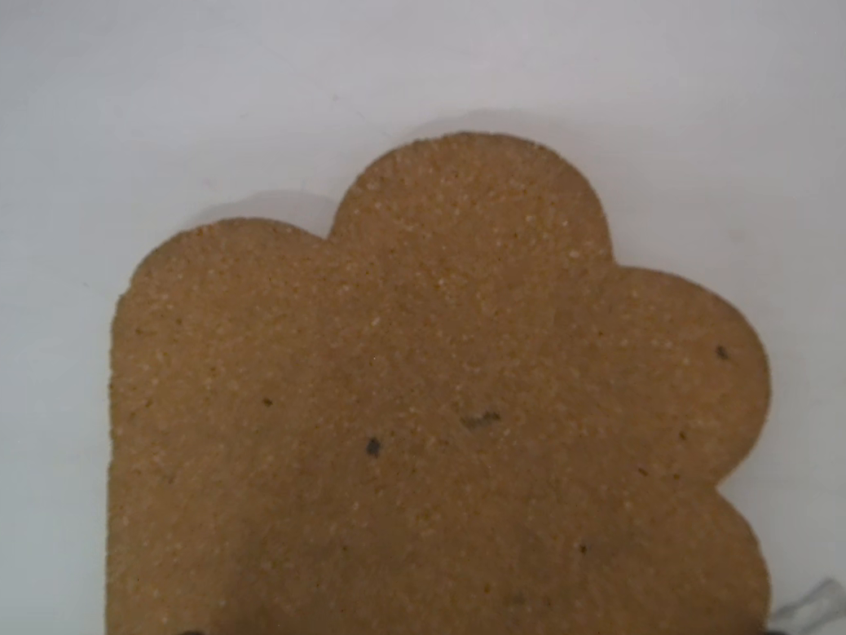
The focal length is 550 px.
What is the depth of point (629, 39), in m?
0.104
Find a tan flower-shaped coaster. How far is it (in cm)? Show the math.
Pixel: (434, 441)
Endpoints: (108, 485), (717, 487)
Size in pixels = sqrt((717 - 108)**2 + (487 - 485)**2) = 609 px
Physical size ~ 11.1 cm
Depth = focal length * physical size / size in pixels = 550 * 11.1 / 609 = 10.0 cm
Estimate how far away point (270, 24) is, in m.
0.105
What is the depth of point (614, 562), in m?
0.097
